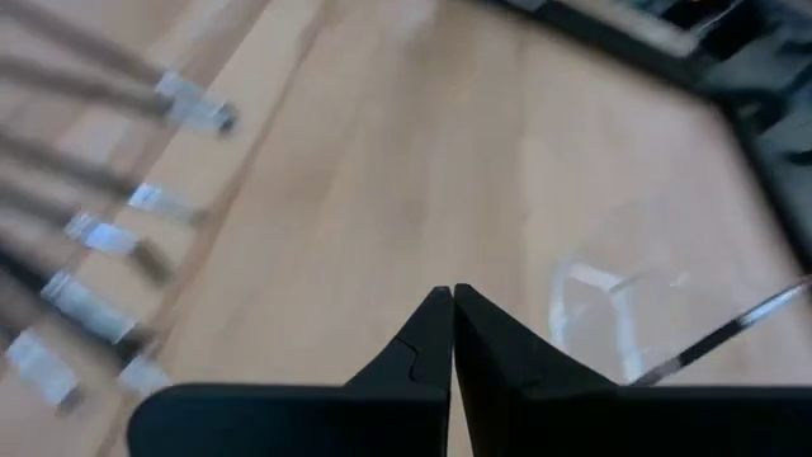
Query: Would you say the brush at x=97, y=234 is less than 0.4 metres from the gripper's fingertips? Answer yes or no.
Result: yes
